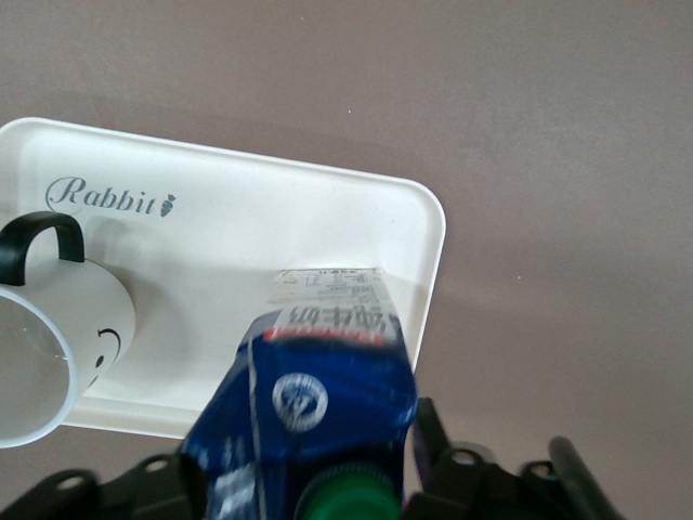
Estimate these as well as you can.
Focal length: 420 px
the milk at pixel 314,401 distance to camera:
127 mm.
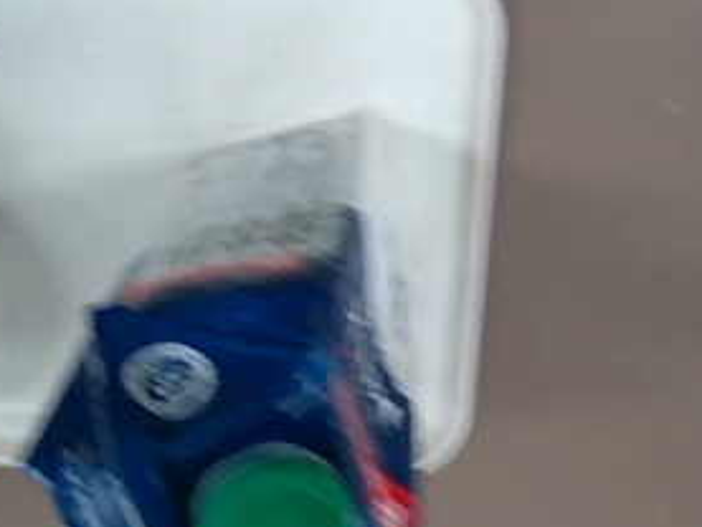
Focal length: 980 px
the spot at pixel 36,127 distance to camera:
378 mm.
